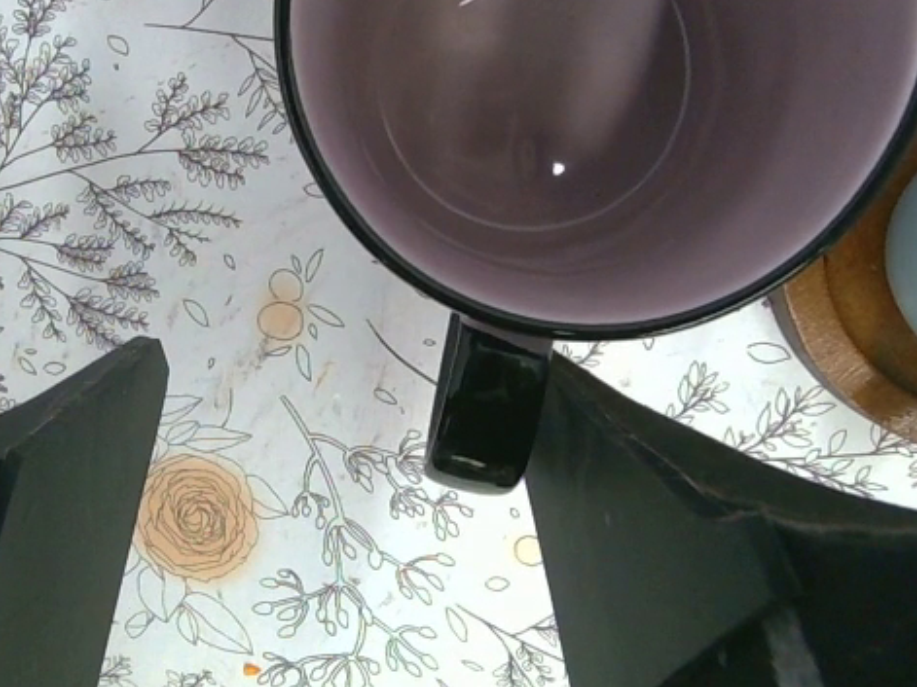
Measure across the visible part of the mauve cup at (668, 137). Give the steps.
True span ~ 8.0 cm
Edge pixels: (296, 137), (906, 137)
Apparent span = 906 - 296 = 610 px
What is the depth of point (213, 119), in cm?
20.4
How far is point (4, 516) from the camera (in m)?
0.08
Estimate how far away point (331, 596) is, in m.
0.22
